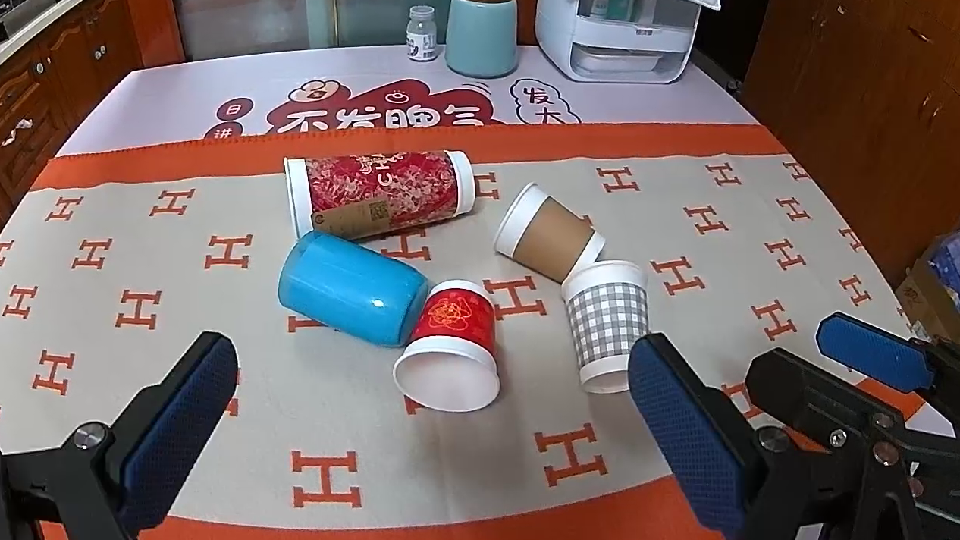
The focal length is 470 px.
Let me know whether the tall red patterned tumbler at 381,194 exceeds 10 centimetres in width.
no
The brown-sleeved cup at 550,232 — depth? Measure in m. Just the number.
0.387
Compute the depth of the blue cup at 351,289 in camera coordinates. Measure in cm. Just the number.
34.2
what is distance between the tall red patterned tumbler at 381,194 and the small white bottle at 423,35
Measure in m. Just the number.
0.420
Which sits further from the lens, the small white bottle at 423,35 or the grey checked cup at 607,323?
small white bottle
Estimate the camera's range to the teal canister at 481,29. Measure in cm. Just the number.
66.3
